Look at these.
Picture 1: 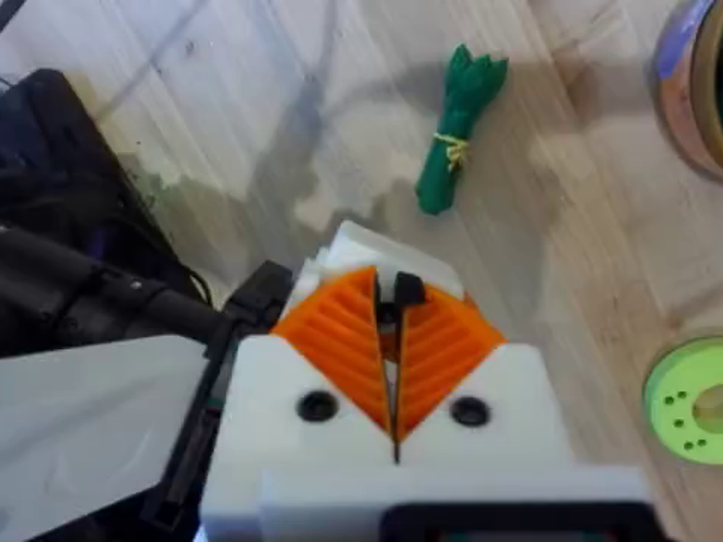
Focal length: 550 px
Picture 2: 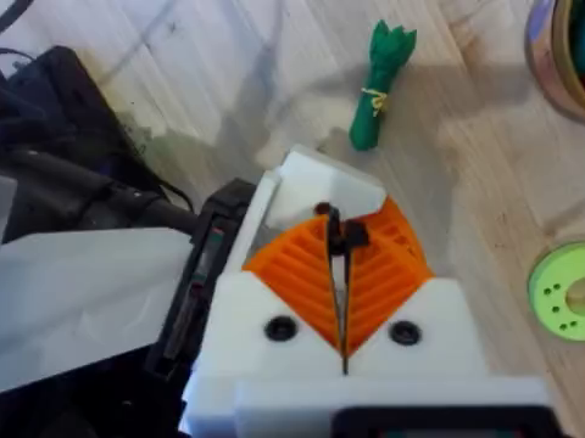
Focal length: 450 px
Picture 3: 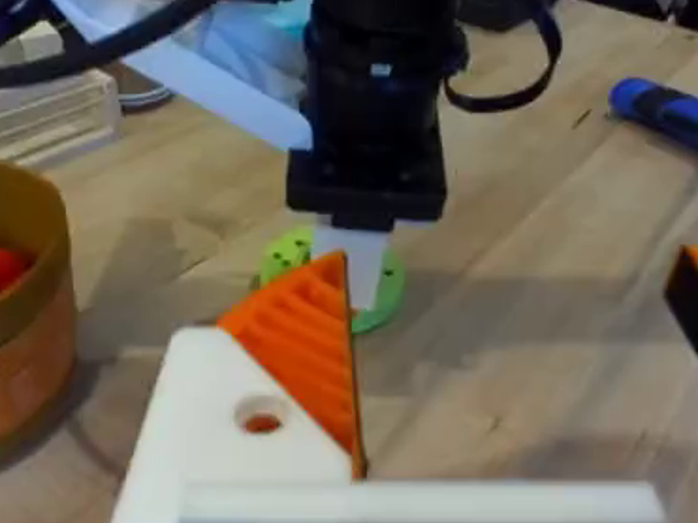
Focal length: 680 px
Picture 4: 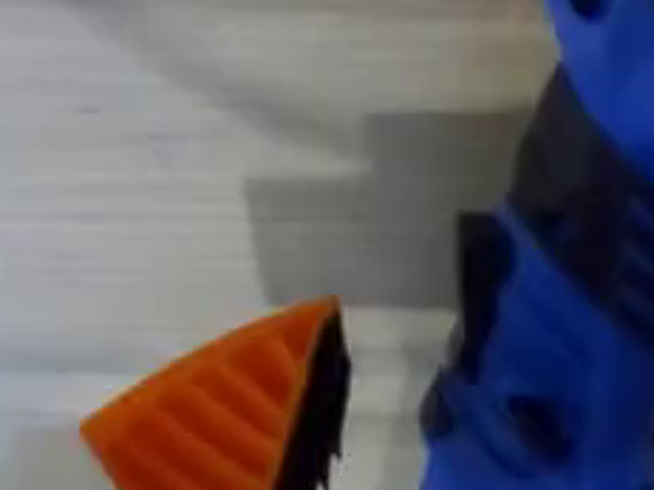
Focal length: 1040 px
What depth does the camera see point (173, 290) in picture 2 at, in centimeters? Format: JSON {"result_cm": 22.2}
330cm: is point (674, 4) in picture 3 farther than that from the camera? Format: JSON {"result": false}
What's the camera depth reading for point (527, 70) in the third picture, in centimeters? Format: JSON {"result_cm": 72.5}
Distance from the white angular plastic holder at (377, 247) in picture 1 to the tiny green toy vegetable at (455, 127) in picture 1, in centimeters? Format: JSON {"result_cm": 15.9}
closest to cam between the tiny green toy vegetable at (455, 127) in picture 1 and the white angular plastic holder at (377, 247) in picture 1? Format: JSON {"result": "white angular plastic holder"}
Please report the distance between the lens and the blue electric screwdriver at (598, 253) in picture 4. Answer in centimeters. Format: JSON {"result_cm": 18.0}
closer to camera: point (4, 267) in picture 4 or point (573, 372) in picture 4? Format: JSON {"result": "point (573, 372) in picture 4"}
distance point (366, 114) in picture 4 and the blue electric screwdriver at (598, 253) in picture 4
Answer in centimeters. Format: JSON {"result_cm": 6.0}
